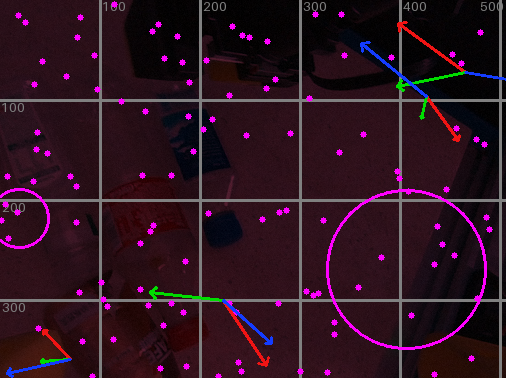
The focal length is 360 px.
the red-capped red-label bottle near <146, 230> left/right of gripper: Left.
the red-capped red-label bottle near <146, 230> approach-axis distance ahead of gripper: 15.6 centimetres.
